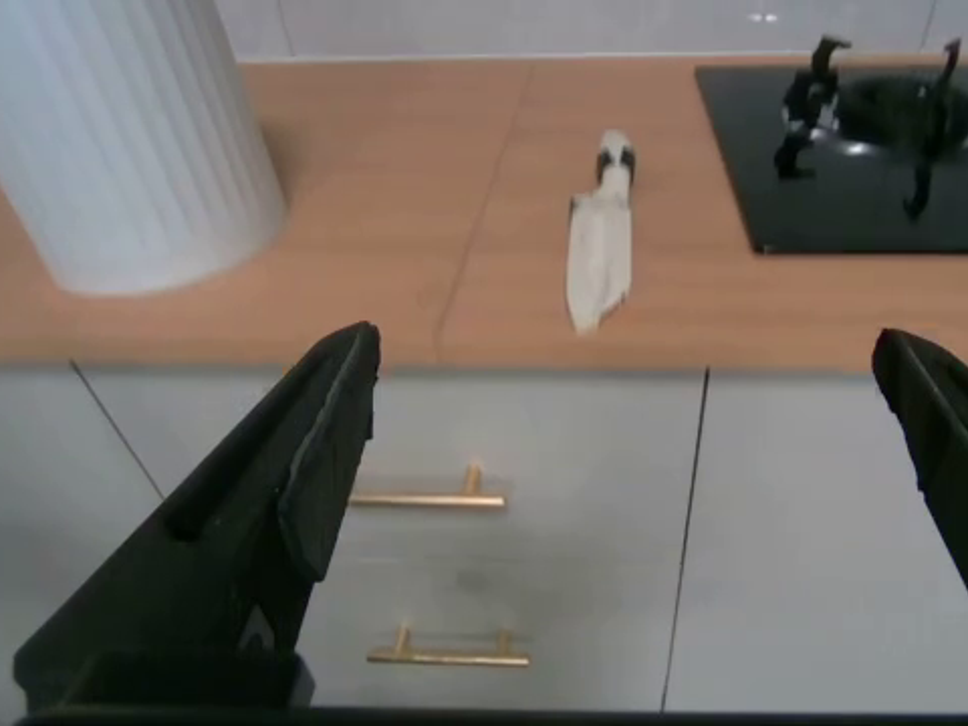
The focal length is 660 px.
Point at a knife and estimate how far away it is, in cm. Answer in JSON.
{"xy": [599, 230], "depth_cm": 42.6}
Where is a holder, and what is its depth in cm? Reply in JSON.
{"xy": [111, 132], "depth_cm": 35.0}
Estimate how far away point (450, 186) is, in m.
0.519
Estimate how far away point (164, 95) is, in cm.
36.2
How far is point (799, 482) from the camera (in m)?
0.453
